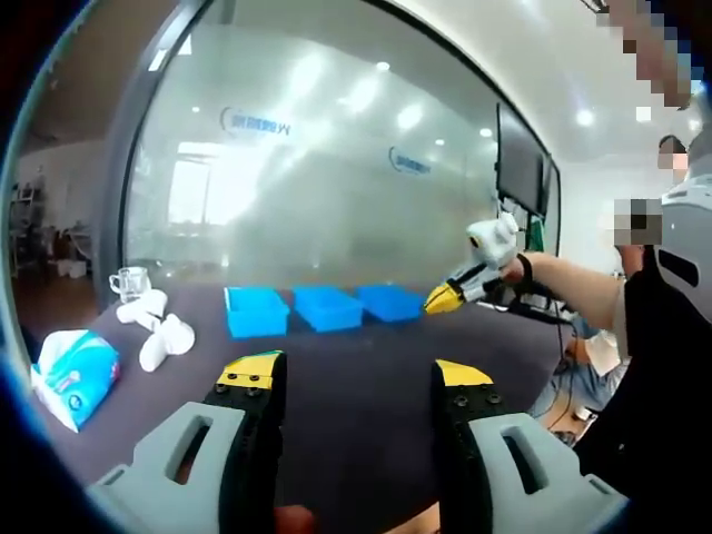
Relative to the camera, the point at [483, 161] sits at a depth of 49.5 inches.
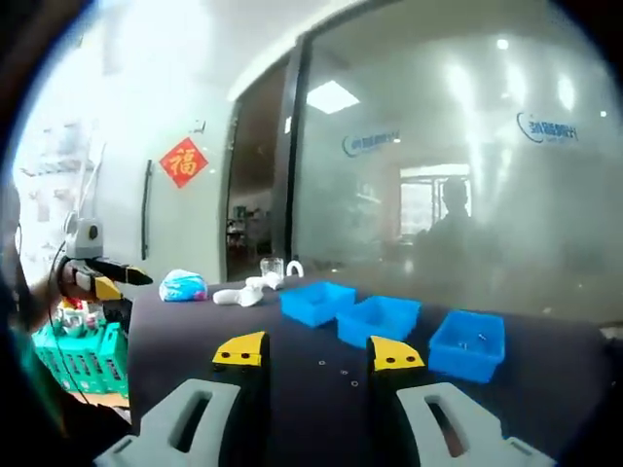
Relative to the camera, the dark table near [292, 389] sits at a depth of 8.4 inches.
